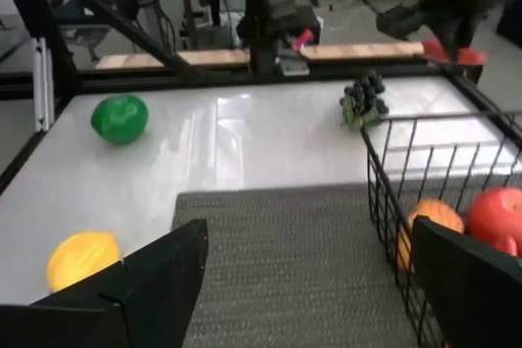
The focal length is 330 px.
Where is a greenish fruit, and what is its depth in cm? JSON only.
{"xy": [119, 115], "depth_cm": 46.3}
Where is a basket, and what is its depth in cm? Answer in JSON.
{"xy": [486, 157], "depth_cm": 47.7}
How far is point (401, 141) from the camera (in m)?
0.505
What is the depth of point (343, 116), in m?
0.544
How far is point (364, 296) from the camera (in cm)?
31.6
